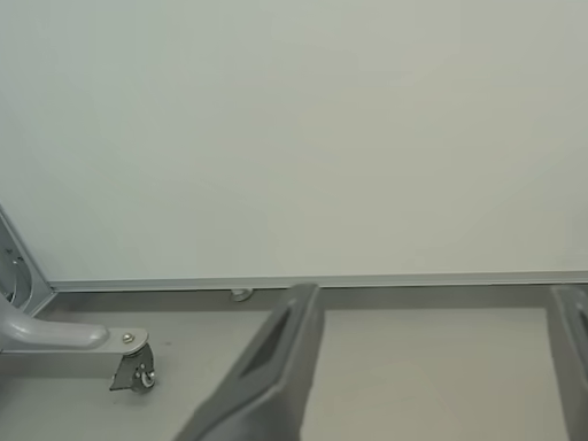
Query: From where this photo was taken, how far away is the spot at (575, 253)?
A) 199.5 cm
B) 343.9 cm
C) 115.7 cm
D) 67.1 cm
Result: D)
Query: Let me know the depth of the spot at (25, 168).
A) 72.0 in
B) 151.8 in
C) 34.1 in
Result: C)
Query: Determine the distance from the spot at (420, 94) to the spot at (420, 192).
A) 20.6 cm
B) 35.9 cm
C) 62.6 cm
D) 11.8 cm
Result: D)
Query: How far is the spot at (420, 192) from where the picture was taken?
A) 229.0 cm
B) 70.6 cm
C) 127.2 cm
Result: B)
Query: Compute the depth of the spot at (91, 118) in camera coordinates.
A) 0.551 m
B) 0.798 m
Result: B)
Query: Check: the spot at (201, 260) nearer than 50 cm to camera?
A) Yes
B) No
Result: B)
